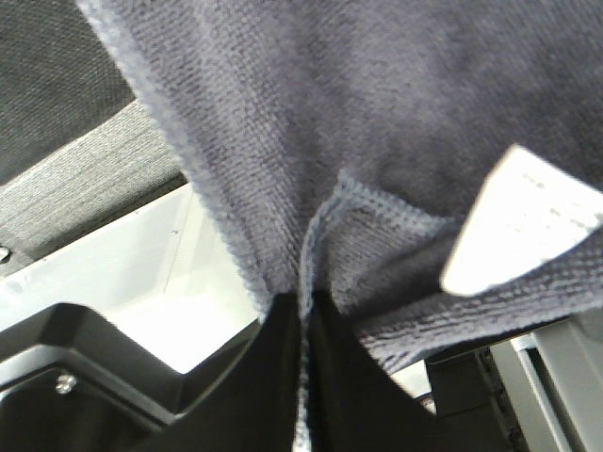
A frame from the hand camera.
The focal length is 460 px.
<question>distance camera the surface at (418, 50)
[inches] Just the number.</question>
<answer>5.1</answer>
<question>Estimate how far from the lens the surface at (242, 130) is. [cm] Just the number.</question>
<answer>13.0</answer>
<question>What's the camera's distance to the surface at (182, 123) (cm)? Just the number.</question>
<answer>13.1</answer>
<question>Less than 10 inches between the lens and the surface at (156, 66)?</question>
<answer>Yes.</answer>
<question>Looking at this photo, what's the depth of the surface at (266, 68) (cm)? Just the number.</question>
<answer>13.1</answer>
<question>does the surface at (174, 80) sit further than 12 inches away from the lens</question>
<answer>No.</answer>
